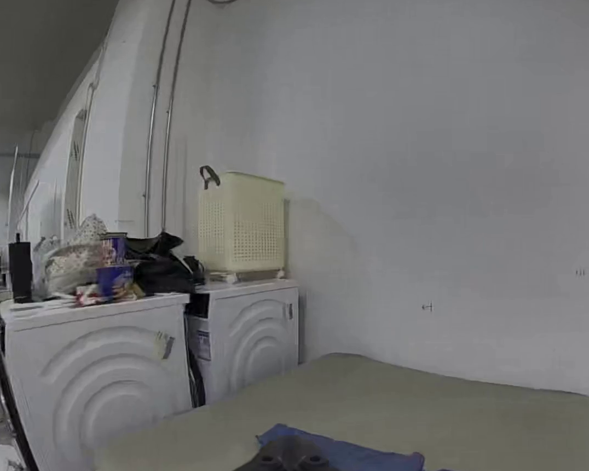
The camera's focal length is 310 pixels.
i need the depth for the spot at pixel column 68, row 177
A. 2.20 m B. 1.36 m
A. 2.20 m
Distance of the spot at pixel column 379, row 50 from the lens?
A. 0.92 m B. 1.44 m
B. 1.44 m
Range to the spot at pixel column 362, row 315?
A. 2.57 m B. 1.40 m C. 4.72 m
B. 1.40 m
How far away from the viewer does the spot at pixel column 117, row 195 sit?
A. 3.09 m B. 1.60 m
B. 1.60 m
